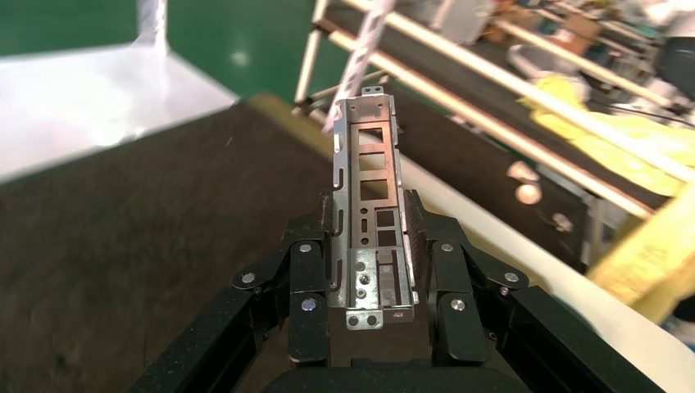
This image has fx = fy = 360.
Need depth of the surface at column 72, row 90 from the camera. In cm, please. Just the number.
55.8

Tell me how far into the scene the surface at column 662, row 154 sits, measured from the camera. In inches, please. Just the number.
31.7

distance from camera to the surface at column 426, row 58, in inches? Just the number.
38.8

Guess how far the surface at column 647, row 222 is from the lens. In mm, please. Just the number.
828

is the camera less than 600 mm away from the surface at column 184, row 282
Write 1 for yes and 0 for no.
1

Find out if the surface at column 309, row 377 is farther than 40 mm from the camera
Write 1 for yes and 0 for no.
1

